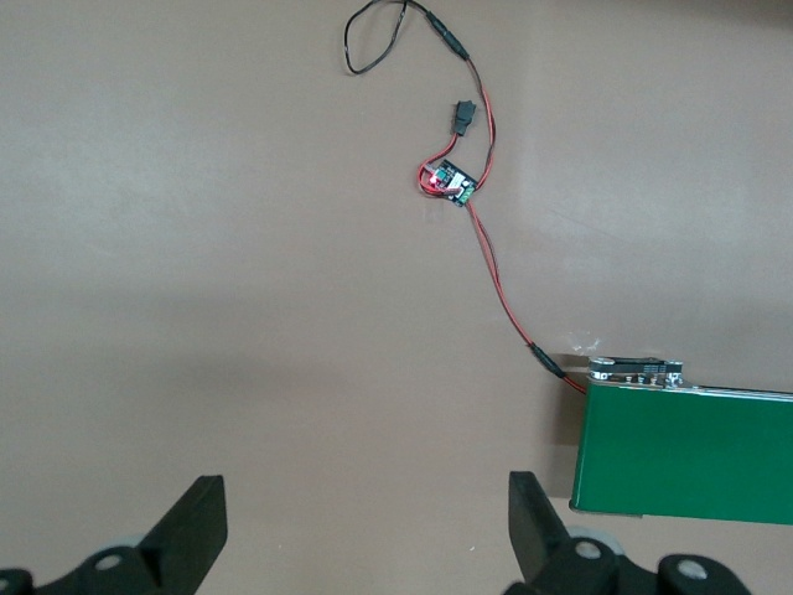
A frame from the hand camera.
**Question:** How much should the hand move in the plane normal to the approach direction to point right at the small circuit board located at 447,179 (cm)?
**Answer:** Move 6.5 cm right and 17.0 cm up.

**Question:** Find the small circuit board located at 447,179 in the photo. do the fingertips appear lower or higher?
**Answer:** The fingertips are lower in the photo.

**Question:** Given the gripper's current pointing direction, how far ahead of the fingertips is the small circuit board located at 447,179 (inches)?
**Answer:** 16.1 in or so.

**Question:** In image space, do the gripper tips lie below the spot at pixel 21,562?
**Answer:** No.

